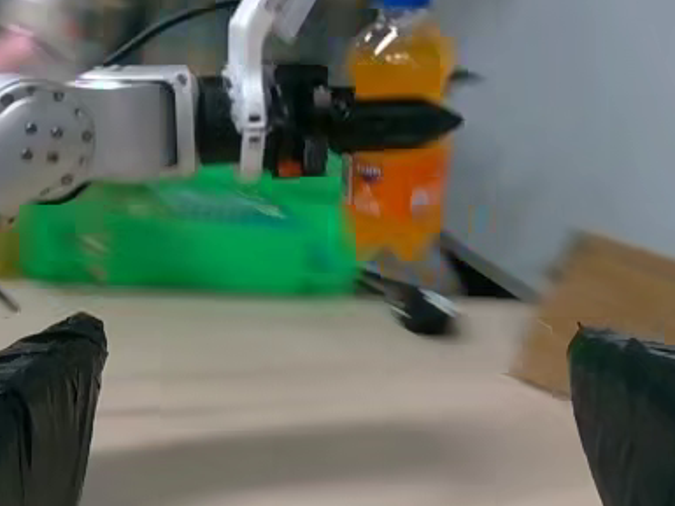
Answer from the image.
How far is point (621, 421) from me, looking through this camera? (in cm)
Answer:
9.0 centimetres
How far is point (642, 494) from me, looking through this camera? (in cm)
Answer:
8.4 centimetres
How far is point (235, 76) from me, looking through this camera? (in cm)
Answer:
36.5 centimetres
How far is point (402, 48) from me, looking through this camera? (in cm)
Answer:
38.3 centimetres
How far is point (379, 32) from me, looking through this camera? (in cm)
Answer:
38.7 centimetres
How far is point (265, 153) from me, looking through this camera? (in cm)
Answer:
36.9 centimetres
